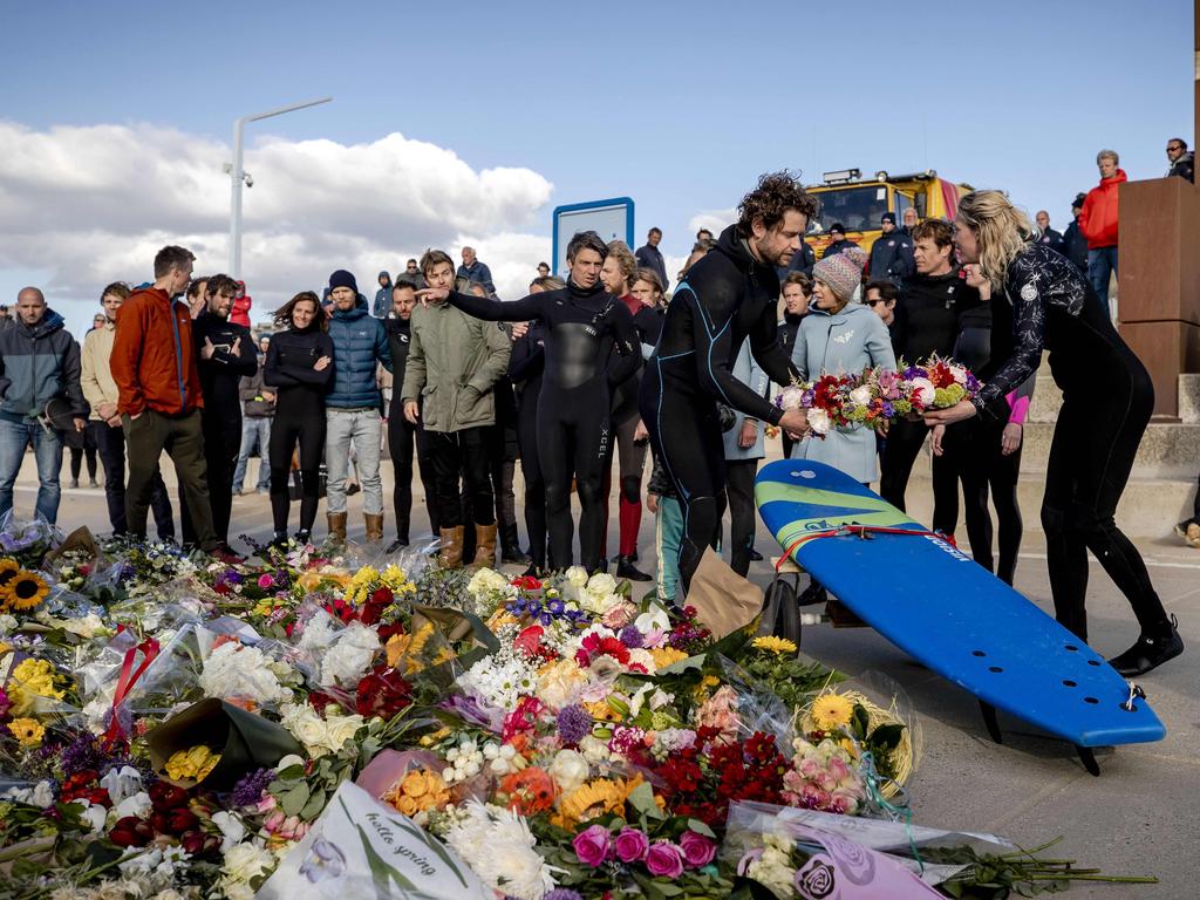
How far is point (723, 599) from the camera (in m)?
3.91
